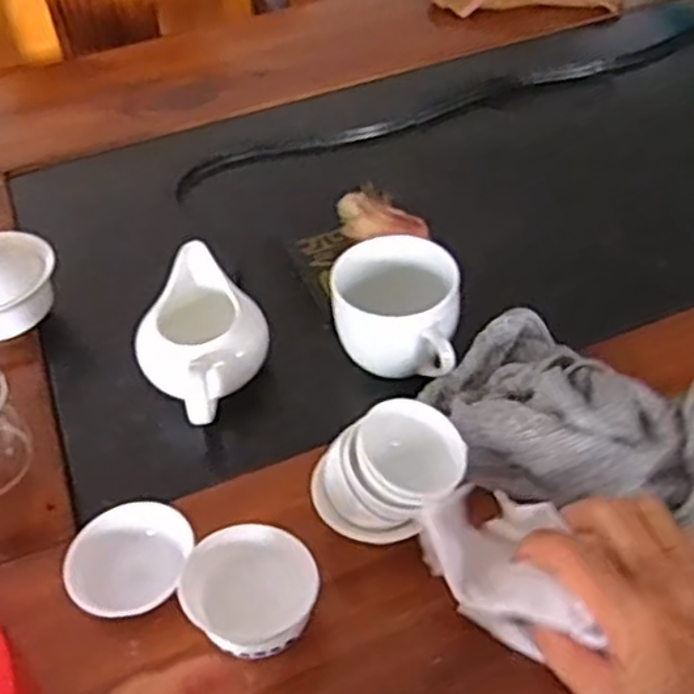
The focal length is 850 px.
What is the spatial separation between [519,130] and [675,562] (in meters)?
0.452

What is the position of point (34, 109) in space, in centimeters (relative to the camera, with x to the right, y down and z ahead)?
(-30.2, -23.1, 82.3)

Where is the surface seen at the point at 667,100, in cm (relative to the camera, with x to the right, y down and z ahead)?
(28.9, -22.4, 75.7)

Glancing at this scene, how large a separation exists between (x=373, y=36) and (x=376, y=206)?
1.164 feet

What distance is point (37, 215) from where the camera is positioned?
70.1cm

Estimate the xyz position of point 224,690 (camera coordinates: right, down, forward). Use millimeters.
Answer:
(-58, 163, 414)

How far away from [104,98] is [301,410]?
44.6cm

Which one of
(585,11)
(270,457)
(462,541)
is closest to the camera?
(462,541)

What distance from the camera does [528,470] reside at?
456mm

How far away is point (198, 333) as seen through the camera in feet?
1.681

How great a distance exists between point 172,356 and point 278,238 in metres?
0.167

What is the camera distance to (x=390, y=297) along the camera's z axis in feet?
1.637

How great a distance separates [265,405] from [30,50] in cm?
137.4

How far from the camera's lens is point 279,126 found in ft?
2.537

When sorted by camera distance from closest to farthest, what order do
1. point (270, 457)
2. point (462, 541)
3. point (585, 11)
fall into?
1. point (462, 541)
2. point (270, 457)
3. point (585, 11)

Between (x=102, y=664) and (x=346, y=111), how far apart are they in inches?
20.63

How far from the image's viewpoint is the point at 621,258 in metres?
0.638

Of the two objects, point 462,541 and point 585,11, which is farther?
point 585,11

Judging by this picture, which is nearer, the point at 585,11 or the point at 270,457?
the point at 270,457

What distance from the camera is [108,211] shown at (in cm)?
69.7

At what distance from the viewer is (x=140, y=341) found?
521 millimetres

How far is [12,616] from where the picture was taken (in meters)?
0.463
